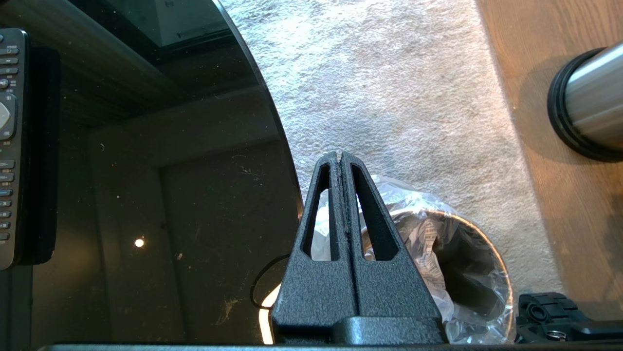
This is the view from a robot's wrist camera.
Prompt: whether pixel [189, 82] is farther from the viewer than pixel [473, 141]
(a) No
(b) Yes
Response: a

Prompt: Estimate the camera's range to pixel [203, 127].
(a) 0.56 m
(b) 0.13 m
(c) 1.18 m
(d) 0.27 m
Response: d

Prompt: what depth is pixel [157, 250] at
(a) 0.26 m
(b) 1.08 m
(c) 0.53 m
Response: a

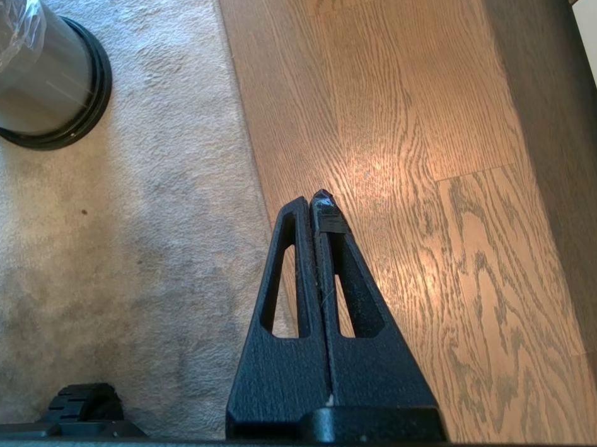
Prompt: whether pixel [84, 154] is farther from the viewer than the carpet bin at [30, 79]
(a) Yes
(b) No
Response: a

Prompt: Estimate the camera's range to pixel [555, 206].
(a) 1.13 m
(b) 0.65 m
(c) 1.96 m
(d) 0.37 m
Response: b

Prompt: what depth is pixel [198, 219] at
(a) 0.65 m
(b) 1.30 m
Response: a

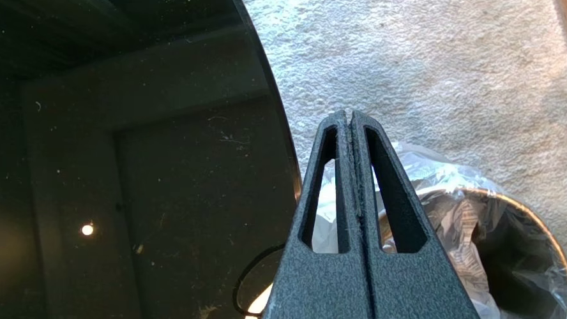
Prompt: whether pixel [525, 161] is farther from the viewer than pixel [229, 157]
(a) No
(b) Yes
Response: b

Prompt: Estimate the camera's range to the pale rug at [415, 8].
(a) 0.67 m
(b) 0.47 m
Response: a

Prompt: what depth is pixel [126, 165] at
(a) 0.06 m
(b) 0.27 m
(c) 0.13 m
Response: b

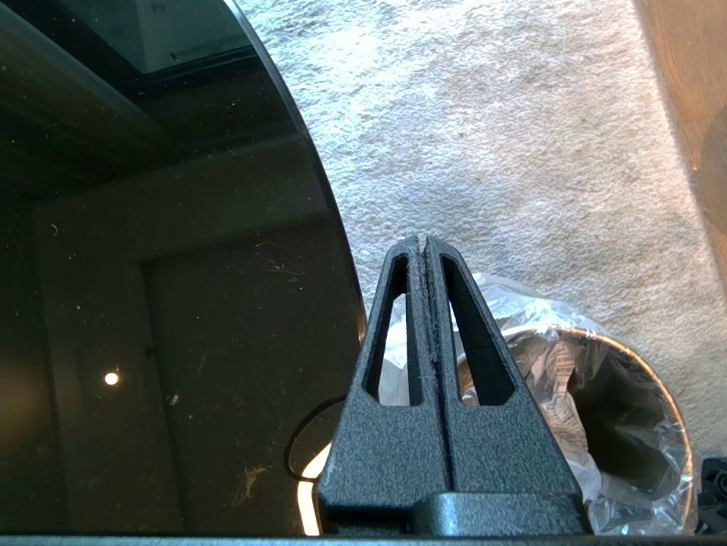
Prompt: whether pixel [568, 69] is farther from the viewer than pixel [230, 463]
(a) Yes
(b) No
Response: a

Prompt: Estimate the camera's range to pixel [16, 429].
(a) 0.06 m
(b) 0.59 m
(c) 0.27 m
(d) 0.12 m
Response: c

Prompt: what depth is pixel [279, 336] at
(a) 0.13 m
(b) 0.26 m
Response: b

